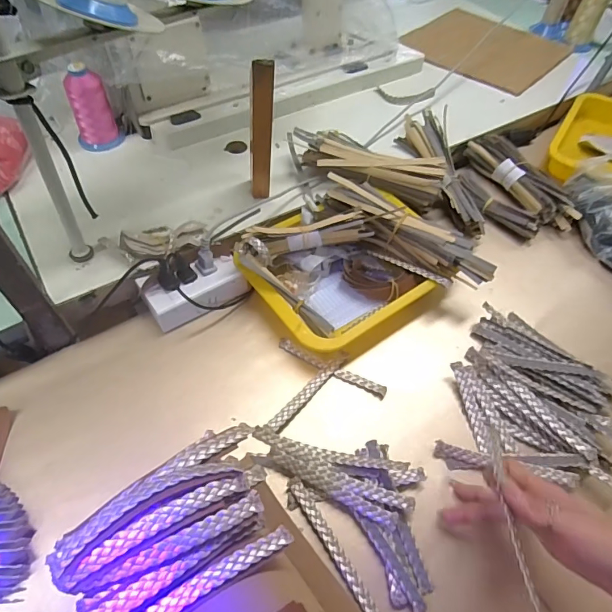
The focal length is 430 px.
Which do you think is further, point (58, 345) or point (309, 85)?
point (309, 85)

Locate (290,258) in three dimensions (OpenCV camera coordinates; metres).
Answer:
(-0.020, -0.061, 0.564)

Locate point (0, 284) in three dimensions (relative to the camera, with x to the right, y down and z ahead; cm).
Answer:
(-28.9, -2.1, 39.8)

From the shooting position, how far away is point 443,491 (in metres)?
0.43

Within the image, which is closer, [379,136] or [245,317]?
[245,317]

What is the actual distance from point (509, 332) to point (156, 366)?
0.42 meters

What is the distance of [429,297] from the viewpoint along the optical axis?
1.900ft

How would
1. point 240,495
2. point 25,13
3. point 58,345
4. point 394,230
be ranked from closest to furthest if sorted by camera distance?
1. point 240,495
2. point 58,345
3. point 394,230
4. point 25,13

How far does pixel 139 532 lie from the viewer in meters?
0.26

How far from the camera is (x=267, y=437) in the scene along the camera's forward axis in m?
0.44

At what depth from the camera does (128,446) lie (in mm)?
439

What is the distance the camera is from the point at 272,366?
50.4 cm

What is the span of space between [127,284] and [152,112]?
0.32m

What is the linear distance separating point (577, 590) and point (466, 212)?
0.45 m

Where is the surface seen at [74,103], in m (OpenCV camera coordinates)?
(-0.332, -0.289, 0.616)

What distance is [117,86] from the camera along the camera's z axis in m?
0.62

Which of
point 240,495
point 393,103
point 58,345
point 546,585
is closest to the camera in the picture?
point 240,495

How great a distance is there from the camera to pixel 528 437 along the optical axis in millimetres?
462

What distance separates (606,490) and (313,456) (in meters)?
0.29

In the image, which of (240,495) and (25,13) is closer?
(240,495)

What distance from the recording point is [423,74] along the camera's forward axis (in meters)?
0.81

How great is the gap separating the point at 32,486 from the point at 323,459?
28.4 centimetres

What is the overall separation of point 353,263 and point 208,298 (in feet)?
0.63
